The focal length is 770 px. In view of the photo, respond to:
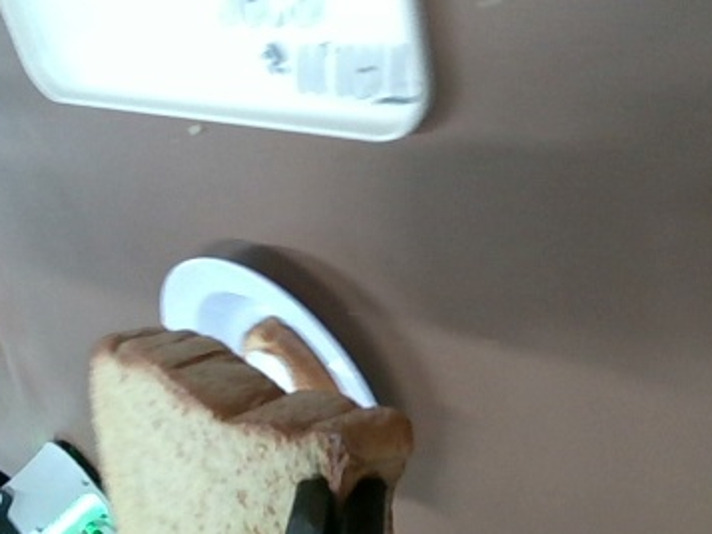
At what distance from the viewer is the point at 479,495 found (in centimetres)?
51.4

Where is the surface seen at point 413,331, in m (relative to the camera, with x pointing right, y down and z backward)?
(0.036, 0.039, -0.474)

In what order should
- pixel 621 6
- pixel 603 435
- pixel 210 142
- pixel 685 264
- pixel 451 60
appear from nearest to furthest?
pixel 621 6 < pixel 685 264 < pixel 451 60 < pixel 603 435 < pixel 210 142

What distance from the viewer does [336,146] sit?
0.436 metres

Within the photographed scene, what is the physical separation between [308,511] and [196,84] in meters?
0.391

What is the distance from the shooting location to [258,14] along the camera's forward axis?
422mm

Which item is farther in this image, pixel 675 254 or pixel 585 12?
pixel 675 254

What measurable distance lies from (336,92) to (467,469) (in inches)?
10.20

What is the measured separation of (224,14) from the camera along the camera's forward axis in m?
0.440

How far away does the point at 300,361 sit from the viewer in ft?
1.709

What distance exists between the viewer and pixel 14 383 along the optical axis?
1139mm

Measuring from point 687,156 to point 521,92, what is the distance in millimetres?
77

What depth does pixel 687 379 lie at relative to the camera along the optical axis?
35.7 centimetres

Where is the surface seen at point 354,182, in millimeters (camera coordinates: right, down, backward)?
(-1, -49, -440)

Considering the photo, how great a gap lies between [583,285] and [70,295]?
603mm

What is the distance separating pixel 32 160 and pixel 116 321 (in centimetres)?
17.2

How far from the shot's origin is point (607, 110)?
31.6 centimetres

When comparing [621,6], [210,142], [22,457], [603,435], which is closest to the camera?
[621,6]

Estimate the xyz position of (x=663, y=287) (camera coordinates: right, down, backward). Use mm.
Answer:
(138, 9, -341)

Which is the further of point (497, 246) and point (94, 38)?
point (94, 38)

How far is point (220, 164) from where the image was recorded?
0.519m

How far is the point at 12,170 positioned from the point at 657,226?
633 millimetres
